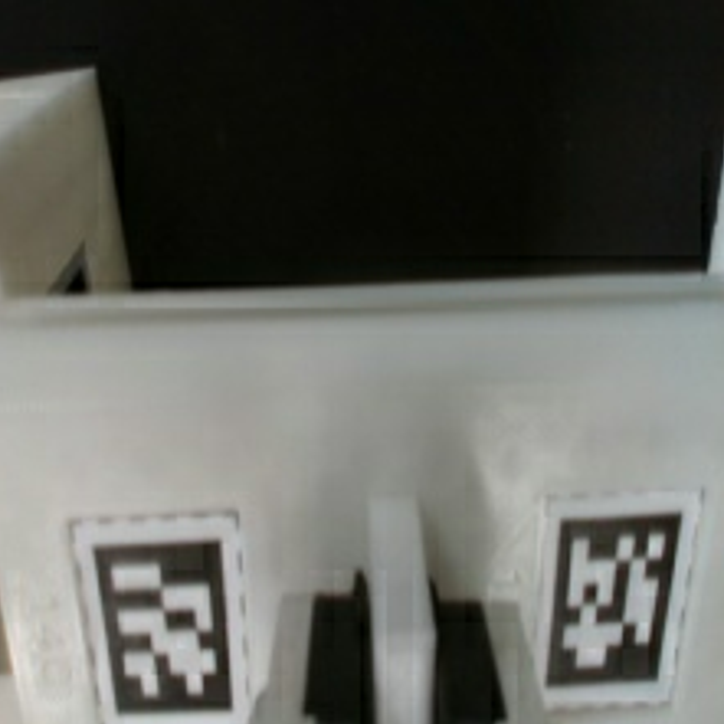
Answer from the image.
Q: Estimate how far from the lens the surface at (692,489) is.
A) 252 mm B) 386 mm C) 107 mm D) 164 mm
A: C) 107 mm
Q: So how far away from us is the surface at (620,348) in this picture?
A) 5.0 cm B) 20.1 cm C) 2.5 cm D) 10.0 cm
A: D) 10.0 cm
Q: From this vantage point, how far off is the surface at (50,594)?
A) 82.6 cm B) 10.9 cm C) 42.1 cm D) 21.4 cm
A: B) 10.9 cm
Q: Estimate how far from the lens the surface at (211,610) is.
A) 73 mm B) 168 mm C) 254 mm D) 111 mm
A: D) 111 mm
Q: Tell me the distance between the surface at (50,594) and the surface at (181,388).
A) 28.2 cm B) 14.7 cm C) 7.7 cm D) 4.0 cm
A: D) 4.0 cm
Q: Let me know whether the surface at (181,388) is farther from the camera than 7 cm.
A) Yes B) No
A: A) Yes
